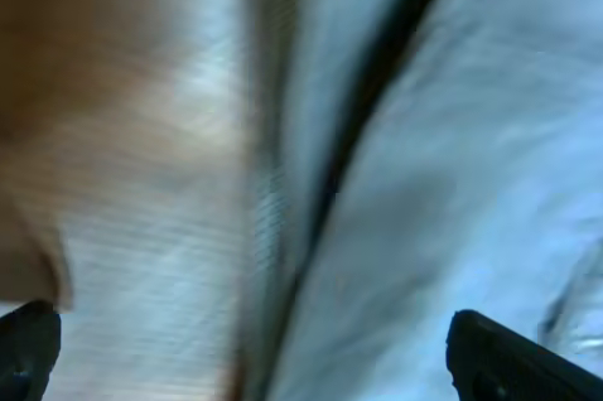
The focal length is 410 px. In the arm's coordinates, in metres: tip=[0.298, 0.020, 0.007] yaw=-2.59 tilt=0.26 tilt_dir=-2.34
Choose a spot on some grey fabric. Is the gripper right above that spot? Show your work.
Grey fabric: pixel (495, 216)
Going straight down, the gripper lands at: (233, 273)
Error right in the picture ≈ 0.085 m
Error up in the picture ≈ 0.007 m
Picture right, in the arm's axes = (cos(yaw), sin(yaw)) = (cos(-2.59), sin(-2.59)) = (-0.852, -0.524)
Picture up, in the arm's axes = (-sin(yaw), cos(yaw)) = (0.524, -0.852)
Move = error right * picture right + error up * picture up = 0.085 * (-0.852, -0.524) + 0.007 * (0.524, -0.852) = (-0.069, -0.051) m
Target = tip + move = (0.298, 0.020) + (-0.069, -0.051) = (0.229, -0.031) m
Length of the move = sqrt((-0.069)^2 + (-0.051)^2) = 0.086 m
Lined up (within 0.02 m)? 0.086 >= 0.02, so no
